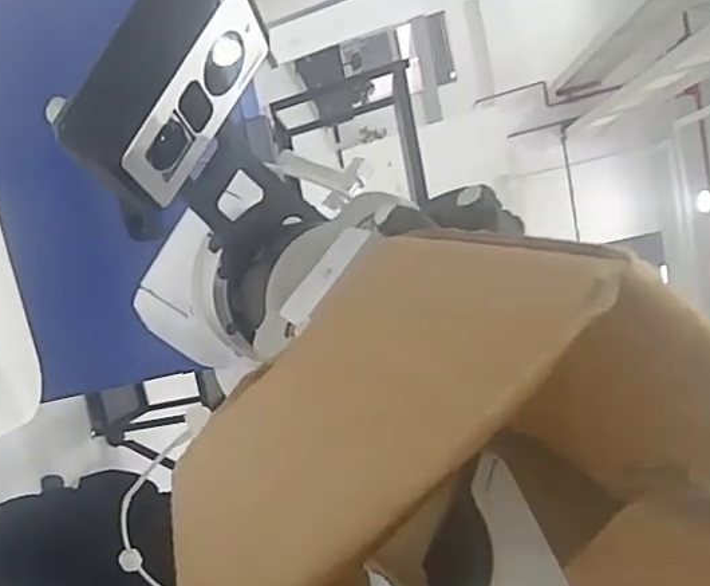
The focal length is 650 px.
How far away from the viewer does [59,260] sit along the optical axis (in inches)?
22.54

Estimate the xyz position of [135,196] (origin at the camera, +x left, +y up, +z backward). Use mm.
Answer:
(67, 32, -203)

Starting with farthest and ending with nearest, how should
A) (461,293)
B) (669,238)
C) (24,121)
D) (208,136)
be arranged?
(669,238) > (24,121) > (208,136) > (461,293)

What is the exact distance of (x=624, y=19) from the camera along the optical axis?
7184 mm

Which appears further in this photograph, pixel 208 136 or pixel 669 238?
pixel 669 238

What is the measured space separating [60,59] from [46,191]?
121 mm

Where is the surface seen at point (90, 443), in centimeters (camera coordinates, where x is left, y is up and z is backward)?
(82.0, -46.1, -191.1)

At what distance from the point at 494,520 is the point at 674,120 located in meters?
8.175

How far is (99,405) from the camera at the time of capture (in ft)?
6.443

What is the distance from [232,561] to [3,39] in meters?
0.637

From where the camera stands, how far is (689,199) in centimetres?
734.9

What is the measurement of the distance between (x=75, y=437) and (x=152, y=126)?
6.107 feet

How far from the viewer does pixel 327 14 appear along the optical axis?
20.607 ft

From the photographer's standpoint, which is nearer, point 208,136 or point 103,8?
point 208,136

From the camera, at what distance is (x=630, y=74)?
7.666 metres

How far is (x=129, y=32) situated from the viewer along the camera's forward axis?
0.638ft

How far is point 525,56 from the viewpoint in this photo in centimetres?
759.2

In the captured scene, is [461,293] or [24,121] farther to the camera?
[24,121]

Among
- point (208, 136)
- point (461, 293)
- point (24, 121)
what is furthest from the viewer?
point (24, 121)

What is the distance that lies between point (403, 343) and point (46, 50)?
1.947ft

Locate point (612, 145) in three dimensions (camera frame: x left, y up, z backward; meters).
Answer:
(-2.430, 1.379, -7.598)

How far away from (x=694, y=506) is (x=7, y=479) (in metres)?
1.629

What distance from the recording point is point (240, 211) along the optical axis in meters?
0.281
